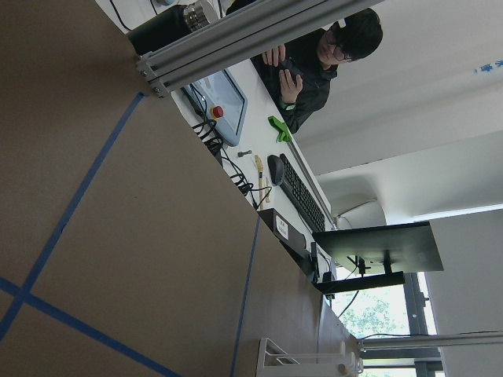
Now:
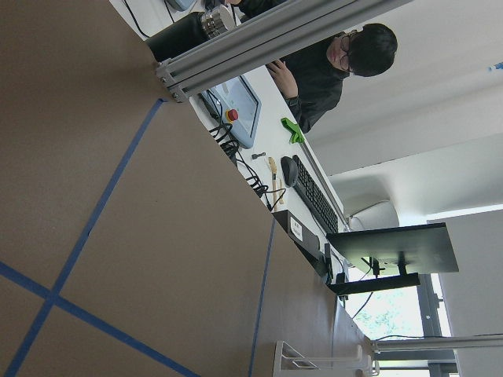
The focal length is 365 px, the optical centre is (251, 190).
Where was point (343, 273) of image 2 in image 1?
[329, 272]
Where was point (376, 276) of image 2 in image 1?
[362, 274]
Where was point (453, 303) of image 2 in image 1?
[439, 302]
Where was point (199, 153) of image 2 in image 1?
[181, 149]
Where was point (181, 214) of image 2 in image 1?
[162, 210]
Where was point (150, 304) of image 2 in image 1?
[127, 302]
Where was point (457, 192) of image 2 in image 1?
[443, 192]
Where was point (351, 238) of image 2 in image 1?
[338, 237]
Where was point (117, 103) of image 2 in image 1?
[95, 96]
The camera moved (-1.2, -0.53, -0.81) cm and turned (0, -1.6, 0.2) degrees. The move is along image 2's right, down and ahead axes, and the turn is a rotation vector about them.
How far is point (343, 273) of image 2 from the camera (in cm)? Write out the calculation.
In image 1: (329, 272)
Lens distortion: small
Corrected for the turn = (329, 272) rotated by (0, 1.6, -0.2) degrees = (340, 272)
Shift in x = 340 - 343 = -3 px, too small to triangulate
Estimated depth ≈ 149.0 cm
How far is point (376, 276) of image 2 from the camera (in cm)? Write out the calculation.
In image 1: (362, 274)
Lens distortion: small
Corrected for the turn = (362, 274) rotated by (0, 1.6, -0.2) degrees = (374, 274)
Shift in x = 374 - 376 = -2 px, too small to triangulate
Estimated depth ≈ 128.2 cm
